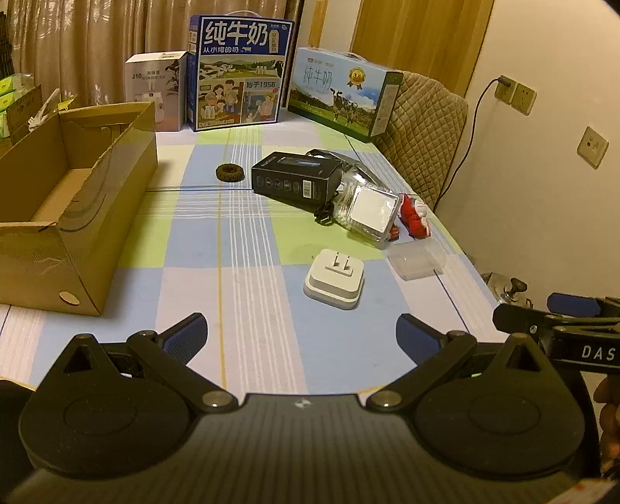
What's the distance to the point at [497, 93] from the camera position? Approximately 0.734 m.
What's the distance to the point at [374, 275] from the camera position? Approximately 0.373 m.
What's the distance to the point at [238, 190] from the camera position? Approximately 0.467 m.
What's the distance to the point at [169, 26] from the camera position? Approximately 1.113 m.
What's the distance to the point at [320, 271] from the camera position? Approximately 0.324 m.
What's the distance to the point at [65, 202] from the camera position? Approximately 0.366 m.
